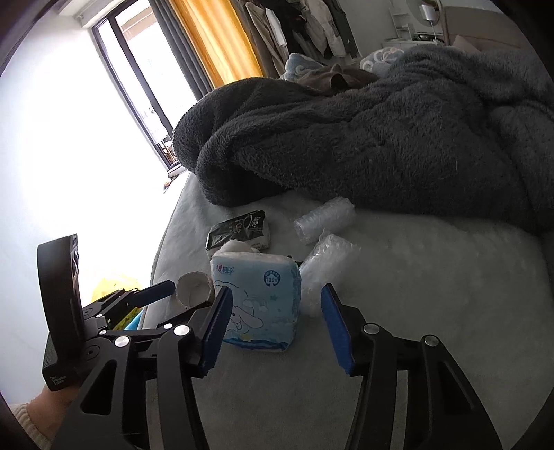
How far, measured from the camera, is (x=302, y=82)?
37.0cm

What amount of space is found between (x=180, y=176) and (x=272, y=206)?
2.037 metres

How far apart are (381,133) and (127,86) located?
8.312ft

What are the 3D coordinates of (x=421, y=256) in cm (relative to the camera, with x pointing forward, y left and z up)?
(16.0, -13.1, -2.1)

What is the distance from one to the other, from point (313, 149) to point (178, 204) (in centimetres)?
33.8

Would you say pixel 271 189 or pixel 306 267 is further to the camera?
pixel 271 189

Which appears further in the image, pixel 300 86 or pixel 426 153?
pixel 300 86

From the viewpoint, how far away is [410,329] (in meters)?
0.120

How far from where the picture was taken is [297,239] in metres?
0.229

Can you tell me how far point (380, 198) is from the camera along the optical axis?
0.200 metres

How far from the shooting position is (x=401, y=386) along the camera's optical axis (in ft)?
0.309

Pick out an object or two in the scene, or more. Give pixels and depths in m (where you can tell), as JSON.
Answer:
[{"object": "blue cartoon tissue pack", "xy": [258, 305], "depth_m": 0.131}, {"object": "ring", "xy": [194, 289]}]

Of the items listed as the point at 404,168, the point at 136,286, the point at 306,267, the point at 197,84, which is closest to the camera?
the point at 306,267

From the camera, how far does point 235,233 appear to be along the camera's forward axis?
0.776 ft

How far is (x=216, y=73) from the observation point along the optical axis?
1.356 metres

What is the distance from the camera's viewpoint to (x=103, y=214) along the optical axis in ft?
3.458

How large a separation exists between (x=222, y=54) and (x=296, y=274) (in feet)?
6.240

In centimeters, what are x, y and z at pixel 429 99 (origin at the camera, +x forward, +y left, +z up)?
(16.5, -18.3, 16.1)
